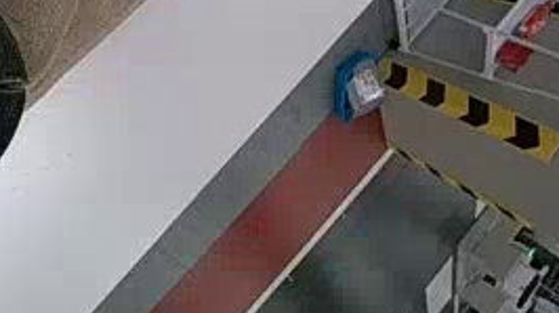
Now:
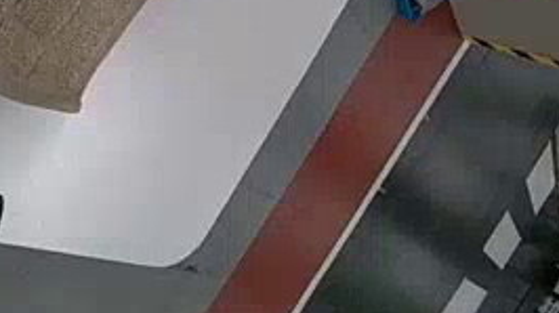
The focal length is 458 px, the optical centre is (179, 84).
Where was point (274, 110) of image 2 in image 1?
[173, 211]
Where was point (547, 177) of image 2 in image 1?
[445, 289]
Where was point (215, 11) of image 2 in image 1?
[132, 120]
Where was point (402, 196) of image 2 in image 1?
[308, 287]
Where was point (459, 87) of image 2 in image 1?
[377, 190]
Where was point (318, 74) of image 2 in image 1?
[249, 155]
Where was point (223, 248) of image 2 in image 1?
[122, 311]
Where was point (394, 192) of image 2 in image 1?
[300, 281]
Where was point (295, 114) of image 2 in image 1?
[220, 189]
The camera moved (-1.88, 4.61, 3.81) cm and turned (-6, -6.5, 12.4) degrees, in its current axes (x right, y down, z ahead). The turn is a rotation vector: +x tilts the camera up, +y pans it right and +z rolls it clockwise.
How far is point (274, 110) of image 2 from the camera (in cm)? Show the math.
Same point in image 1: (173, 211)
Lens distortion: small
Without the rotation = (173, 211) rotated by (6, 6.5, -12.4) degrees = (246, 155)
Shift in y = 155 - 110 = 45 px
Pixels from centre = 155 - 84 = 71 px
Depth = (focal length × move down - pixels from centre × move ahead) / shift = (458 × 4.61 - 71 × 3.81) / 45 = (2111.38 - 270.51) / 45 = 1840.87 / 45 = 40.9 cm
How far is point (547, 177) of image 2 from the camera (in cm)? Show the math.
Same point in image 1: (445, 289)
Lens distortion: small
Without the rotation = (445, 289) rotated by (6, 6.5, -12.4) degrees = (544, 179)
Shift in x = 544 - 547 = -3 px, too small to triangulate
Estimated depth ≈ 608.9 cm
